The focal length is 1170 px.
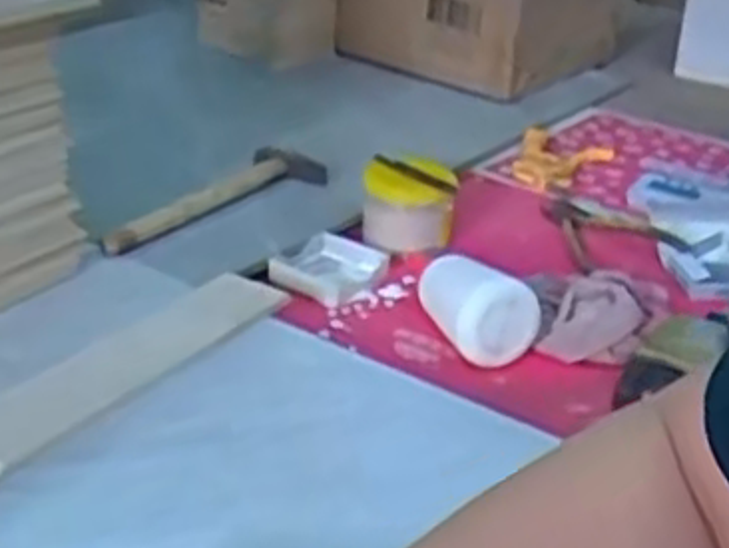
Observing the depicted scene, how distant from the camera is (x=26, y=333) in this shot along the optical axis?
0.803 metres

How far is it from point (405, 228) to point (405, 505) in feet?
1.170

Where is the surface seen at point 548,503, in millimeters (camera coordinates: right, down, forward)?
(56, 70, 361)

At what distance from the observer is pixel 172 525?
0.633 meters

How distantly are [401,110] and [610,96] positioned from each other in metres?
0.280

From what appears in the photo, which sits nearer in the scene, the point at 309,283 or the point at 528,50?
the point at 309,283

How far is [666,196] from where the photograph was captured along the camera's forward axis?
1092 millimetres

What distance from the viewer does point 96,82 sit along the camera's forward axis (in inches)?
49.24

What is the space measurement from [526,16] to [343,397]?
69.8 cm

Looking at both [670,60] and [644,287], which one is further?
[670,60]

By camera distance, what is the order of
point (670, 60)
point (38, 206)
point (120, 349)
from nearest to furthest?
point (120, 349) < point (38, 206) < point (670, 60)

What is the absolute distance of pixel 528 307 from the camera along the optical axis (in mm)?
826

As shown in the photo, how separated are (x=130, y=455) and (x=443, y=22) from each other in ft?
2.704

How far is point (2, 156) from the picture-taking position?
0.812 m

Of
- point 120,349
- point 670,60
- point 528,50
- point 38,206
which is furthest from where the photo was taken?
point 670,60

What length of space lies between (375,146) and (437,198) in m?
0.343

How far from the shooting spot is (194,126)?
1.258m

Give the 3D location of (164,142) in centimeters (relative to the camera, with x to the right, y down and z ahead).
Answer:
(-20.8, -13.7, 121.9)

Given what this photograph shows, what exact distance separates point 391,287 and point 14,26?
1.157ft

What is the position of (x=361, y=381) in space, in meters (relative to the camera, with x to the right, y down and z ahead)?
(-0.002, 0.071, 0.777)

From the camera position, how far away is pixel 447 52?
1.378m

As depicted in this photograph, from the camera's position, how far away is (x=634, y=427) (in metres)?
0.382

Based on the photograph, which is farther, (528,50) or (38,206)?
(528,50)
